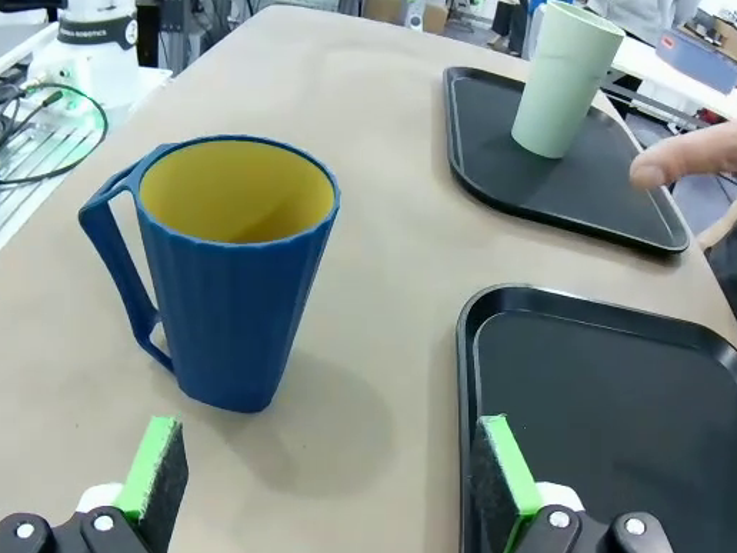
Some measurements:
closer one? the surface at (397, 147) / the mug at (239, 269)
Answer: mug at (239, 269)
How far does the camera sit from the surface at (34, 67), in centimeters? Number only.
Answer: 63.3
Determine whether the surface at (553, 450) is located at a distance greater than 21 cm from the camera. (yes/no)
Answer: Yes
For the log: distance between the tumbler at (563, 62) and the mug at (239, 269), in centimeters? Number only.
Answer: 43.0
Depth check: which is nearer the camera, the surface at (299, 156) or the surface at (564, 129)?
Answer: surface at (299, 156)
